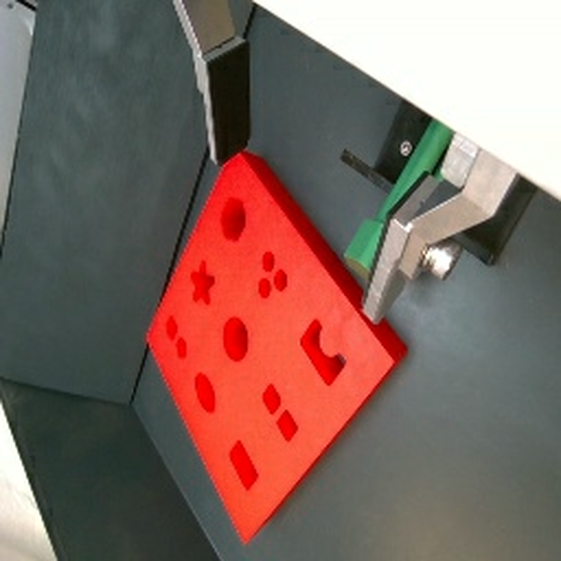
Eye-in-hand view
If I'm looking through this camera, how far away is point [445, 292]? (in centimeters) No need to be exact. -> Its depth is about 30 cm.
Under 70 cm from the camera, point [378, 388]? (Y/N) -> Y.
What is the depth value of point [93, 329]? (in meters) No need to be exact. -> 0.50 m or so.
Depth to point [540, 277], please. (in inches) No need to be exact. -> Around 10 in.
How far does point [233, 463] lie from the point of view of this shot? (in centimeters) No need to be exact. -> It's roughly 37 cm from the lens.
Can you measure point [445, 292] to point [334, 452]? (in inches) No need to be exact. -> I'd say 7 in.
